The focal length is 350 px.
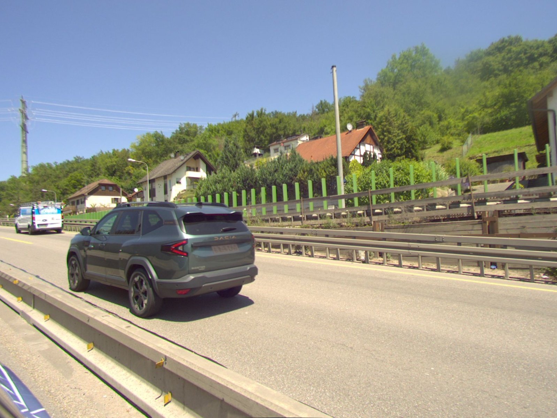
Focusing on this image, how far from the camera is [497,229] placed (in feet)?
28.3

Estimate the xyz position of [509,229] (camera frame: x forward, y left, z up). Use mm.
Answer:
(8426, -5685, -474)

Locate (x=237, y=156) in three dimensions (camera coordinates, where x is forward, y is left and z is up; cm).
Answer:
(3652, 423, 531)

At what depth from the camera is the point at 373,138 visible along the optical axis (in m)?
39.3

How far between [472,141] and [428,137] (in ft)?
20.3

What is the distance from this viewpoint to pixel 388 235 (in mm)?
9717

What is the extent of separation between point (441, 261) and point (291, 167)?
14976 millimetres

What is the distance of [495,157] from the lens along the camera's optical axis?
30904mm

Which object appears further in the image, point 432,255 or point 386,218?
point 386,218

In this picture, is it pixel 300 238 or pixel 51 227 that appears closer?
pixel 300 238

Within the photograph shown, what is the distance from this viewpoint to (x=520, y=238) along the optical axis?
8.06 m

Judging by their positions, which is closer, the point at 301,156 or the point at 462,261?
the point at 462,261

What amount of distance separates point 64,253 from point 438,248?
13569 mm

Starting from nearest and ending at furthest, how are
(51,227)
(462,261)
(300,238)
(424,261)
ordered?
(300,238) → (462,261) → (424,261) → (51,227)

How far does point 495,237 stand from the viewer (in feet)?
26.1

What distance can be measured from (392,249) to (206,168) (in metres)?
63.6

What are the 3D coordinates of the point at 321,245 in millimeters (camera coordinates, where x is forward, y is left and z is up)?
(4163, -516, -425)

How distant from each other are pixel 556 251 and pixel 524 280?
107 centimetres

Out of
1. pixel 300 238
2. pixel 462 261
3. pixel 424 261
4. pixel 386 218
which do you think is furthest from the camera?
pixel 386 218

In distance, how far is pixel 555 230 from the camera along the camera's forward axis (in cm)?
780

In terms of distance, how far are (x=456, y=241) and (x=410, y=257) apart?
69.1 inches

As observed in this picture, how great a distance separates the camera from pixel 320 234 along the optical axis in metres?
4.22

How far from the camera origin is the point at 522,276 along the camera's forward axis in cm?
787
